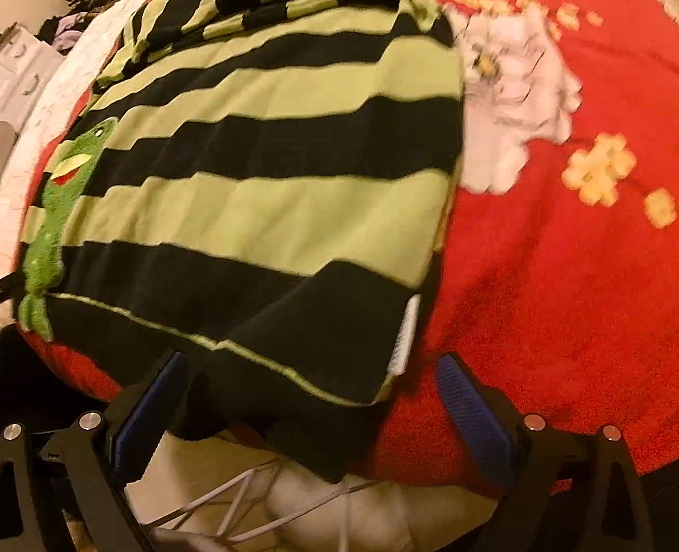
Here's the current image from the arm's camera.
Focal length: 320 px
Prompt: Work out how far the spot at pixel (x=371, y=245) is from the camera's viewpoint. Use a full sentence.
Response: From where the picture was taken, the spot at pixel (x=371, y=245) is about 11.2cm away.

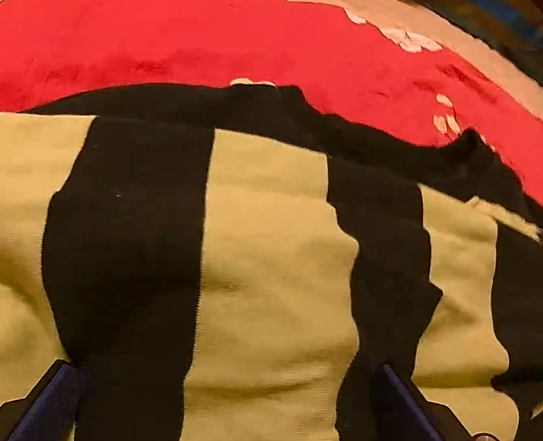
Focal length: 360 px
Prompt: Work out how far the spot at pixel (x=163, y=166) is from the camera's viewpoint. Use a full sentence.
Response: From where the picture was taken, the spot at pixel (x=163, y=166) is about 10.5cm away.

